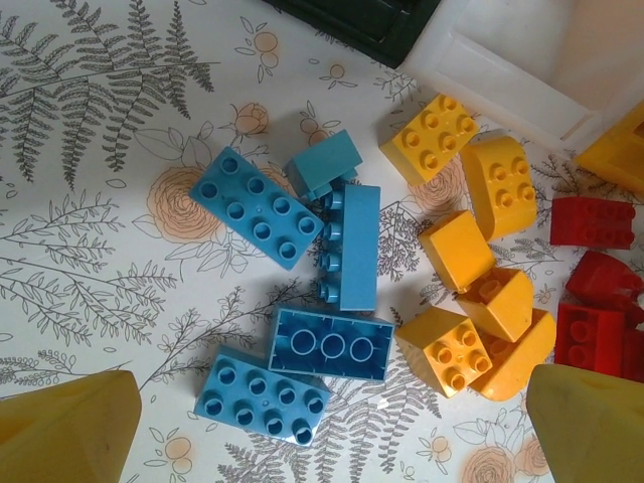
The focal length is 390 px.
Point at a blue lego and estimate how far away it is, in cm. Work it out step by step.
Pixel: (332, 160)
Edge pixels: (292, 184), (357, 149)
Span in the image = sqrt((357 - 292)^2 + (184 - 149)^2) = 74 px
Actual span ≈ 3.8 cm
Distance from the camera = focal length * actual span / span in the image = 390 * 3.8 / 74 = 20.0 cm
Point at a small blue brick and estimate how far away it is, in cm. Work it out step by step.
Pixel: (245, 396)
Edge pixels: (207, 379), (321, 418)
Span in the image = sqrt((321 - 207)^2 + (418 - 379)^2) = 120 px
Actual span ≈ 6.2 cm
Distance from the camera = focal length * actual span / span in the image = 390 * 6.2 / 120 = 20.1 cm
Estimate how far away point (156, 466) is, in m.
0.203
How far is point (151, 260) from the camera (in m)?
0.203
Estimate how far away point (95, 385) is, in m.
0.081
